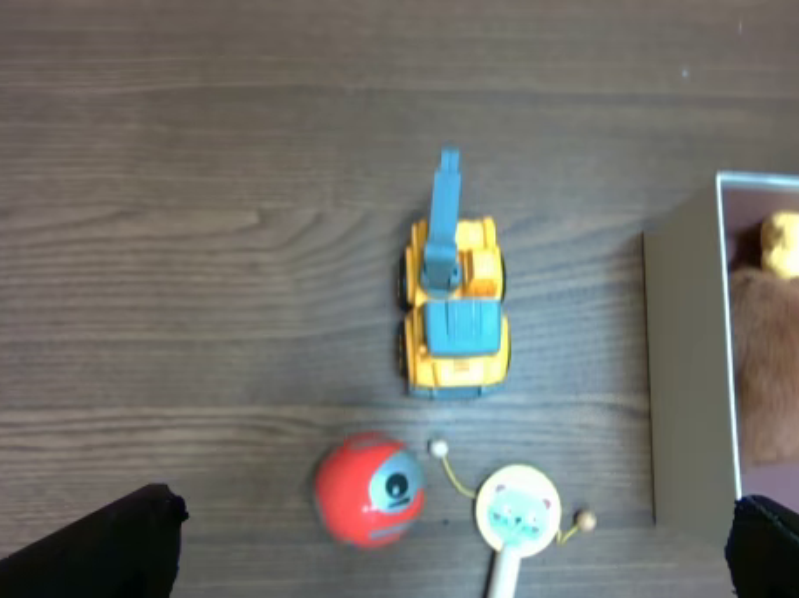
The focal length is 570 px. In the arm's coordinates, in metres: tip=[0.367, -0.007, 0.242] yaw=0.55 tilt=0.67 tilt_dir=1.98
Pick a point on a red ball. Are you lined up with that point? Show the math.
Red ball: pixel (368, 476)
Spot straight below the gripper: (410, 460)
Offset right in the picture ≈ -0.021 m
Offset up in the picture ≈ -0.008 m
Picture right, in the arm's axes = (cos(yaw), sin(yaw)) = (cos(0.55), sin(0.55)) = (0.853, 0.523)
Picture up, in the arm's axes = (-sin(yaw), cos(yaw)) = (-0.523, 0.853)
Move = offset right * picture right + offset up * picture up = -0.021 * (0.853, 0.523) + (-0.008) * (-0.523, 0.853) = (-0.014, -0.018) m
Target = tip + move = (0.367, -0.007) + (-0.014, -0.018) = (0.353, -0.025) m
Distance to move = sqrt((-0.014)^2 + (-0.018)^2) = 0.023 m
Lined up (within 0.02 m)? 0.023 >= 0.02, so no
